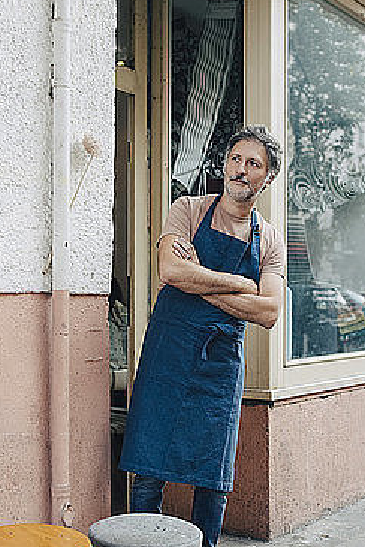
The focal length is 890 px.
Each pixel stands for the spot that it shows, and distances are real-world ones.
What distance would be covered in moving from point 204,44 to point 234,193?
1800 mm

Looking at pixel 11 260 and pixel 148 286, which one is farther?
pixel 148 286

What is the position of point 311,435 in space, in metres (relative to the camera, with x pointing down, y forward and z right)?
(1.01, 5.51, 0.80)

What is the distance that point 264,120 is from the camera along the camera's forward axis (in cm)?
521

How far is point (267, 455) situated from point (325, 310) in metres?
1.29

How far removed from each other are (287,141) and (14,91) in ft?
7.75

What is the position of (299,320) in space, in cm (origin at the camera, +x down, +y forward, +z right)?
(30, 559, 74)

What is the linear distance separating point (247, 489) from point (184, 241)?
1818 mm

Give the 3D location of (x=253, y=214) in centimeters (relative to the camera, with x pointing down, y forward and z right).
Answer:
(-27, 415, 33)

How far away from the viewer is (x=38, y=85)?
3606 millimetres

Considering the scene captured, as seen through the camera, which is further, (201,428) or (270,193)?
(270,193)

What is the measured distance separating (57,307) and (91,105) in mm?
893

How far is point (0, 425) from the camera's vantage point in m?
3.42

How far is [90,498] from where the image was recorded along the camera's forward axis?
380 centimetres

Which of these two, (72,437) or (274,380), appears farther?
(274,380)

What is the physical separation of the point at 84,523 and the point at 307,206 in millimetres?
2790

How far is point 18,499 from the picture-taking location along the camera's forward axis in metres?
3.48

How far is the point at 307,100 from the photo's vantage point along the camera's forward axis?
18.8ft

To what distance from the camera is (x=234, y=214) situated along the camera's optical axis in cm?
411

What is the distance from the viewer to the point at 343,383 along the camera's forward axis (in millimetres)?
5883

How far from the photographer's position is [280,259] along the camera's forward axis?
416 centimetres
